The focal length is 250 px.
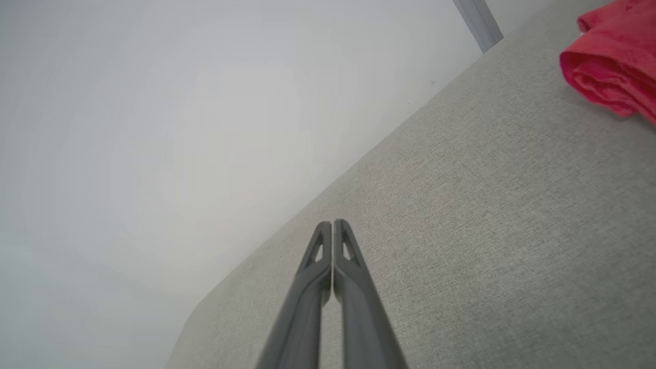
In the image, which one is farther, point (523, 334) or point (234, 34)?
point (234, 34)

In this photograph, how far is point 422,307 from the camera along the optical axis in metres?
0.186

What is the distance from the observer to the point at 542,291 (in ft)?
0.460

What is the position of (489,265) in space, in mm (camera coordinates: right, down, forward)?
(110, 56, 169)

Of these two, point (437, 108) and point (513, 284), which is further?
point (437, 108)

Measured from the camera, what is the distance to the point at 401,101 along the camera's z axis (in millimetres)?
498

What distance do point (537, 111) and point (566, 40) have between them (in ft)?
0.326

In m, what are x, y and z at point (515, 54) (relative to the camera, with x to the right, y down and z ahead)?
(0.219, -0.150, 0.285)

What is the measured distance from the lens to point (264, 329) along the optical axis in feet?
1.028

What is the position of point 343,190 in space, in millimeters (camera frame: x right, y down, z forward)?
(25, 11, 388)

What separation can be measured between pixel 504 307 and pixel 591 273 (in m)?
0.049

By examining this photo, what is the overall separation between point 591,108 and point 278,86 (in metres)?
0.426

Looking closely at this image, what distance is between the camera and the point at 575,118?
181 mm

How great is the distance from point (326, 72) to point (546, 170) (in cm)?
38.8

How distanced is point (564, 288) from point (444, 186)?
0.393 ft

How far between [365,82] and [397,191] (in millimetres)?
286

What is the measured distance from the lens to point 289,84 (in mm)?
468

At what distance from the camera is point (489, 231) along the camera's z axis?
7.15 inches

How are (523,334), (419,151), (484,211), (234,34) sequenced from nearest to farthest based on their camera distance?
1. (523,334)
2. (484,211)
3. (419,151)
4. (234,34)

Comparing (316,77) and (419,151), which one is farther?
(316,77)

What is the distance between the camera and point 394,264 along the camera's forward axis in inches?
8.92

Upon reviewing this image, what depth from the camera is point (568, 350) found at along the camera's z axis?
0.119 metres

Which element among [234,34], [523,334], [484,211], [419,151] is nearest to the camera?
[523,334]
